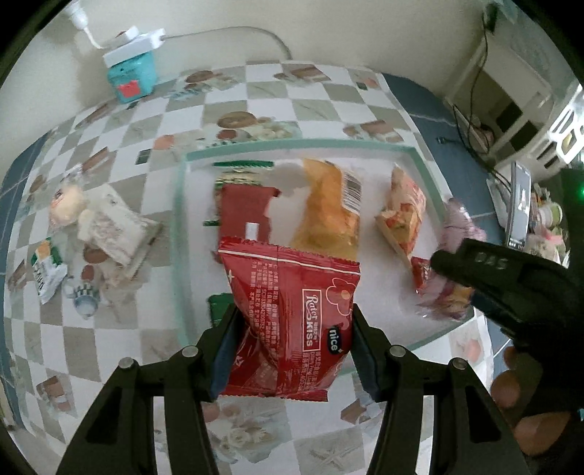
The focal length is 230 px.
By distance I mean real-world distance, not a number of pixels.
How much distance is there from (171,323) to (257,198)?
13.7 cm

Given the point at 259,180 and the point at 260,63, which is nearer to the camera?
the point at 259,180

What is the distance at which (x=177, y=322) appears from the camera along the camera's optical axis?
180mm

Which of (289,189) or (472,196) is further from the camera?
(472,196)

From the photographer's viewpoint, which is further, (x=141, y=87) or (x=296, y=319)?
(x=141, y=87)

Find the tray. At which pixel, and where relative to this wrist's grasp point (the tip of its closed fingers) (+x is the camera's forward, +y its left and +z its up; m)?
[179, 219], offset (0.060, 0.104, 0.064)

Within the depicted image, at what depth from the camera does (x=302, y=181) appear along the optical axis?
9.33 inches

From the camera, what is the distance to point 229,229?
17.0 cm

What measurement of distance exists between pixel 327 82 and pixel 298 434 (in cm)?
50.5

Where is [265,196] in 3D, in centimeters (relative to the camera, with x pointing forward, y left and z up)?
(17.6, 2.0, 4.4)

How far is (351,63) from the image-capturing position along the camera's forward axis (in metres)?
0.35

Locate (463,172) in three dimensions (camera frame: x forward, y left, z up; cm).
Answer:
(29.6, -30.9, 14.2)

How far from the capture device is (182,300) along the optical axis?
18.3 centimetres

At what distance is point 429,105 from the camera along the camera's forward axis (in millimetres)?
354

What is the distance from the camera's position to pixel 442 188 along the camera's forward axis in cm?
27.0

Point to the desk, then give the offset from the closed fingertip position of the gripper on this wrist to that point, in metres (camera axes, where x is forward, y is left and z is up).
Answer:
[110, 346], offset (0.029, 0.187, -0.064)

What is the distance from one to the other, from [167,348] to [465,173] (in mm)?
505

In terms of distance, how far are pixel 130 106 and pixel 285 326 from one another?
1.460 feet

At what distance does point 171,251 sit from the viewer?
6.79 inches
